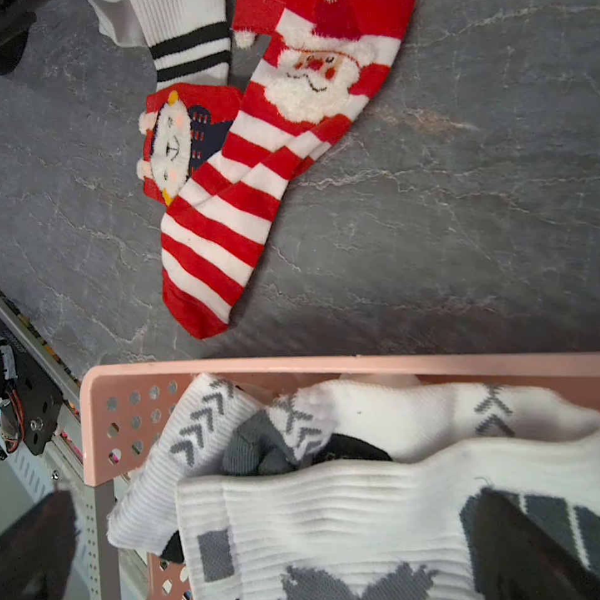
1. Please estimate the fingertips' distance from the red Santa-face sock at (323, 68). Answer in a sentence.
Right now, the red Santa-face sock at (323, 68) is 0.23 m from the gripper tips.
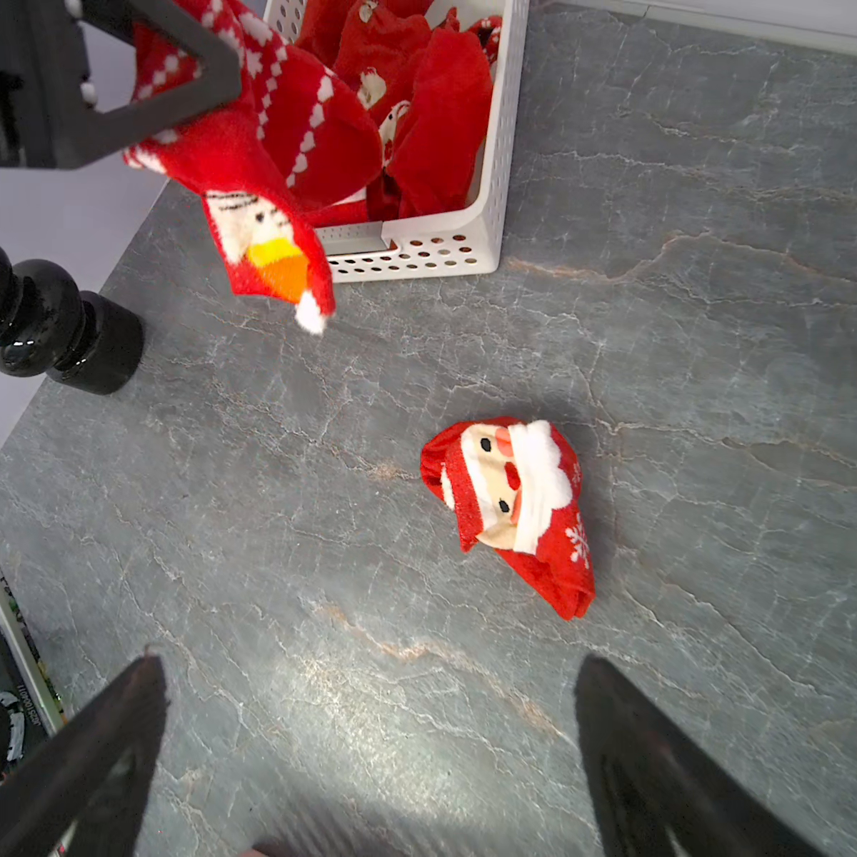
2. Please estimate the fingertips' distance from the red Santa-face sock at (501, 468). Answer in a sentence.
Right now, the red Santa-face sock at (501, 468) is 0.20 m from the gripper tips.
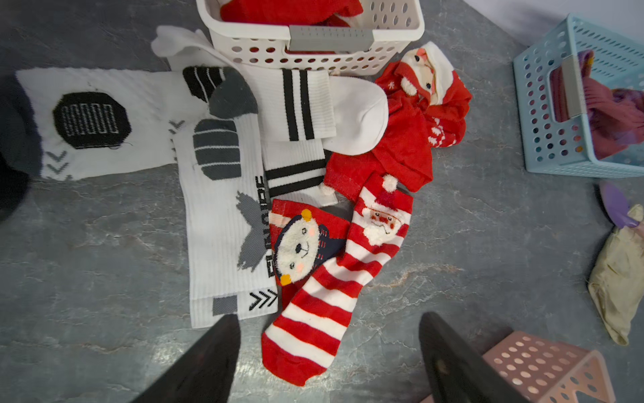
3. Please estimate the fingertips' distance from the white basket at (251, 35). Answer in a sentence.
Right now, the white basket is 0.19 m from the gripper tips.
